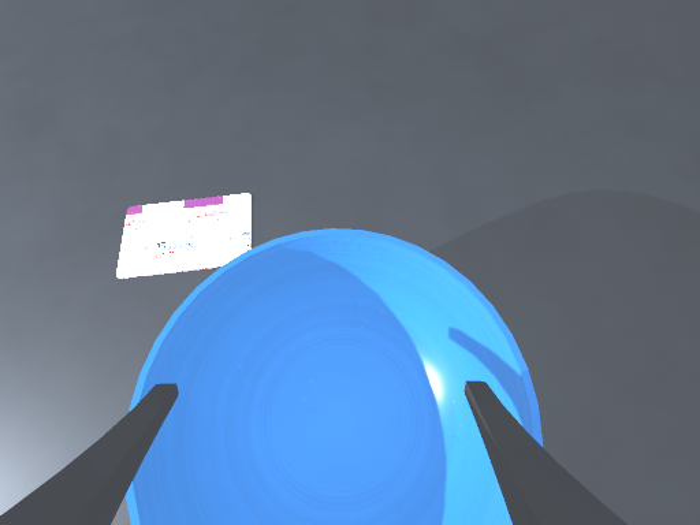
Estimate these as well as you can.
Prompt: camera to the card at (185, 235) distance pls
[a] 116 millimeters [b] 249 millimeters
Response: [b] 249 millimeters

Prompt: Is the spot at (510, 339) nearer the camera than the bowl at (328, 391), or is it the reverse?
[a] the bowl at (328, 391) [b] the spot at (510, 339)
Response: [b] the spot at (510, 339)

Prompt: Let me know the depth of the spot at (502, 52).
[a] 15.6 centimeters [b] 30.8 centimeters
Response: [b] 30.8 centimeters

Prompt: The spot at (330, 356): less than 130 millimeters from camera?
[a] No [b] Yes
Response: [a] No

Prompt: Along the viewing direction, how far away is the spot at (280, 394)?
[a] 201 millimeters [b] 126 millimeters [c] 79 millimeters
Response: [a] 201 millimeters

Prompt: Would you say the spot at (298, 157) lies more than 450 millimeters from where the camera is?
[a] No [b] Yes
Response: [a] No

